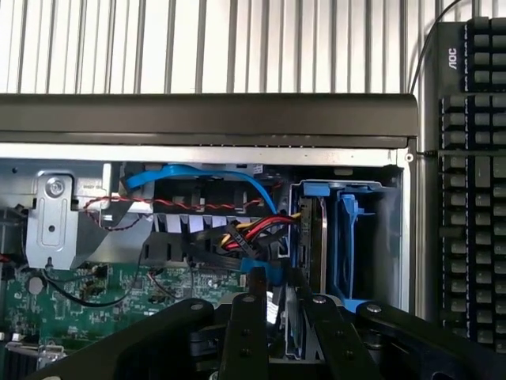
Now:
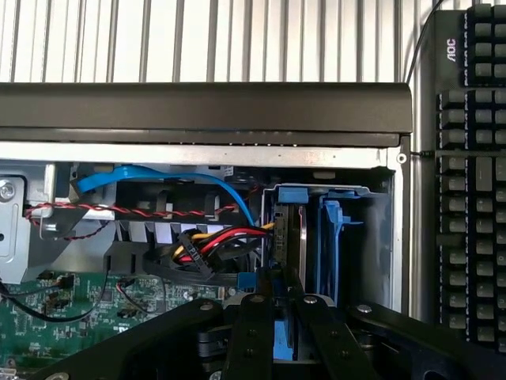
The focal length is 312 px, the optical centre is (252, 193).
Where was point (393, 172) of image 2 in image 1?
[402, 169]
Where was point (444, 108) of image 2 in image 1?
[446, 112]
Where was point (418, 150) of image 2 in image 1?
[422, 150]
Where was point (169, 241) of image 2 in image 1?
[202, 231]
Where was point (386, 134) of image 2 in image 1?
[395, 137]
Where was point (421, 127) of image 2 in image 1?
[425, 128]
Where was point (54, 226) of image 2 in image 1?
[110, 216]
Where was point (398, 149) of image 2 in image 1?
[406, 149]
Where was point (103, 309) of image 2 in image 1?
[135, 296]
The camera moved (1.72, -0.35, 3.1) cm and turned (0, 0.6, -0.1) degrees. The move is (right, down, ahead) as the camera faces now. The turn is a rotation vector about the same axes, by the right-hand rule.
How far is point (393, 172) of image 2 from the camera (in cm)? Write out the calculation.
In image 1: (402, 169)
Lens distortion: small
Without the rotation = (402, 169) rotated by (0, -0.6, 0.1) degrees = (398, 169)
Parallax in x = 398 − 393 = 5 px, too small to triangulate
Depth by eye ≈ 16.0 cm
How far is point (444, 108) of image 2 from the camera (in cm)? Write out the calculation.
In image 1: (446, 112)
Lens distortion: small
Without the rotation = (446, 112) rotated by (0, -0.6, 0.1) degrees = (442, 113)
Parallax in y = 113 − 108 = 5 px, too small to triangulate
Depth by eye ≈ 29.8 cm
